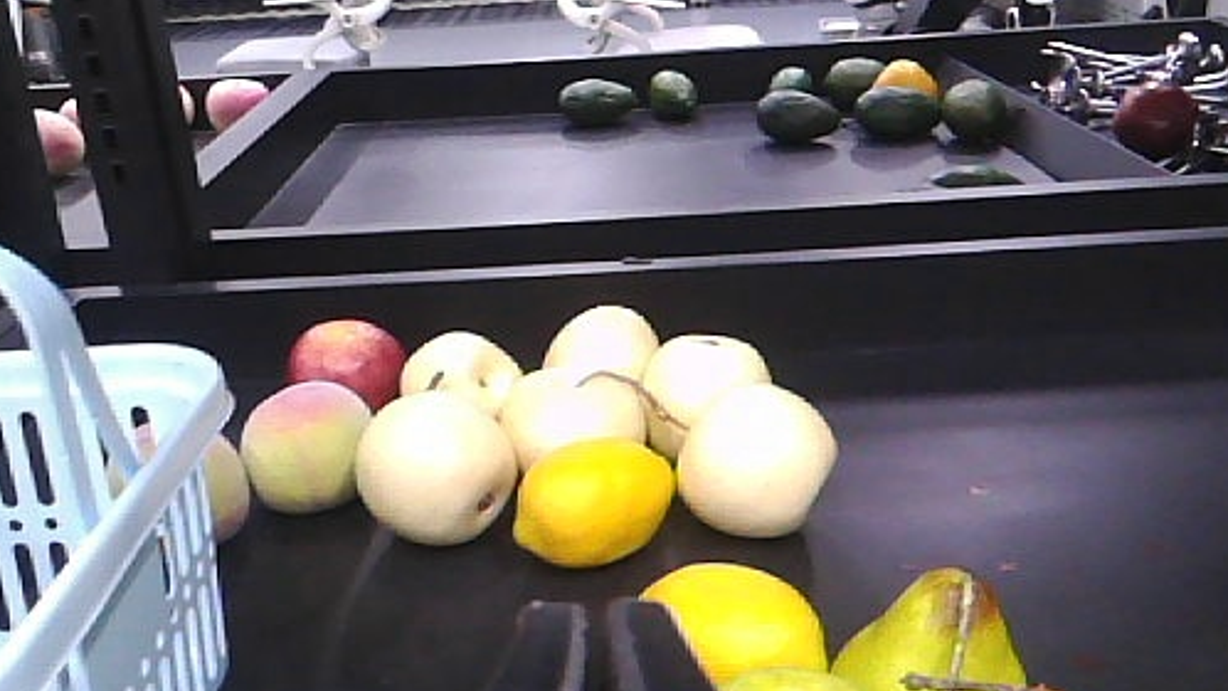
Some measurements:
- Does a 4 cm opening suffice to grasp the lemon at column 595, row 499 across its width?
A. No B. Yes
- A. No
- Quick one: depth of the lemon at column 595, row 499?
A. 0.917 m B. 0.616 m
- B. 0.616 m
